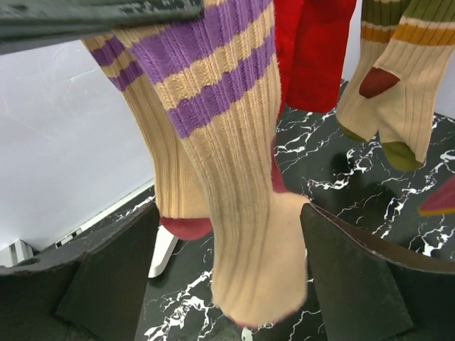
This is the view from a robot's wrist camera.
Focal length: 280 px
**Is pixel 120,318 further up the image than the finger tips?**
No.

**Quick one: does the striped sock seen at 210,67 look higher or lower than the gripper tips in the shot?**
The striped sock seen at 210,67 is higher in the shot.

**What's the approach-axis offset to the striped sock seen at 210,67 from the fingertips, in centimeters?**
0.8 cm ahead.

